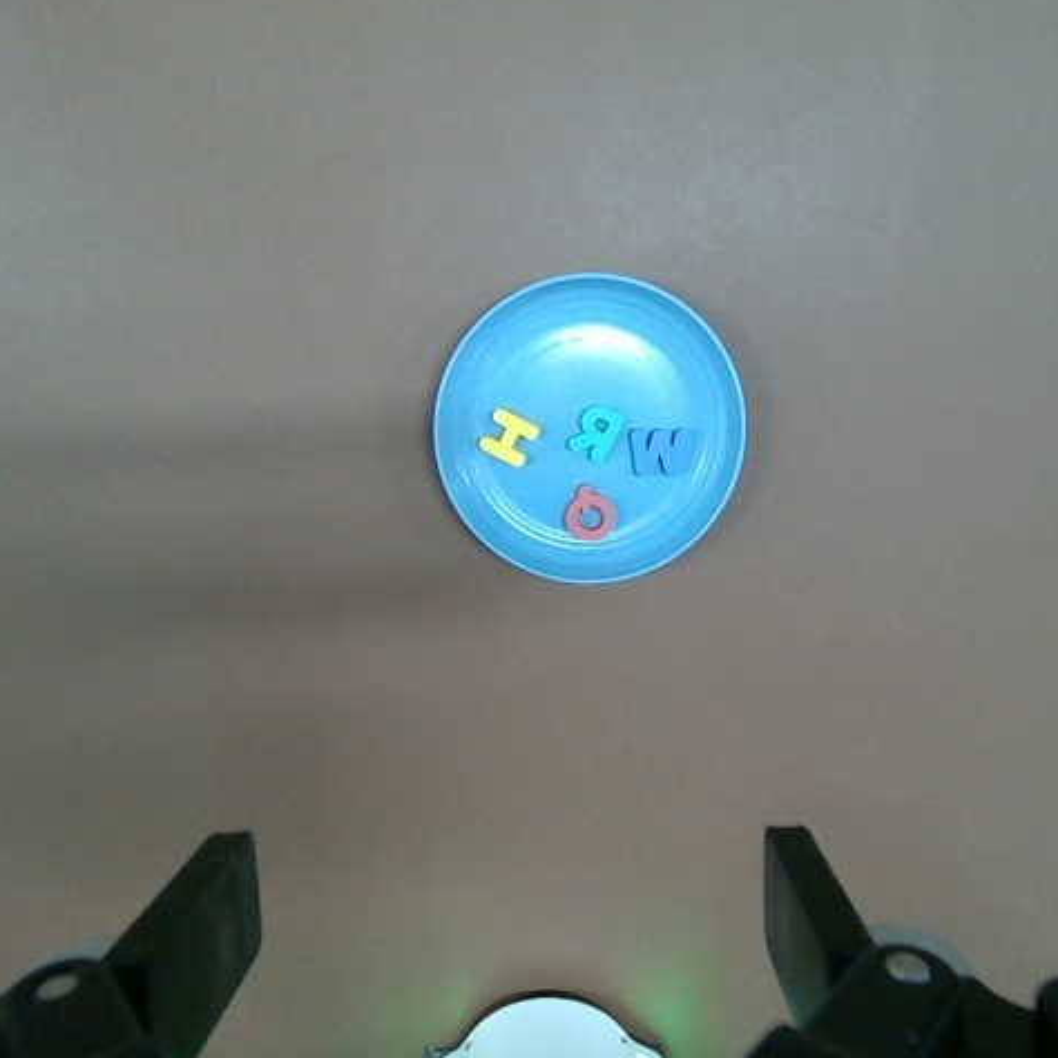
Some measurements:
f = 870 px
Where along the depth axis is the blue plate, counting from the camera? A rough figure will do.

That's 560 mm.

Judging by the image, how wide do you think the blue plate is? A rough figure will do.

I'd estimate 198 mm.

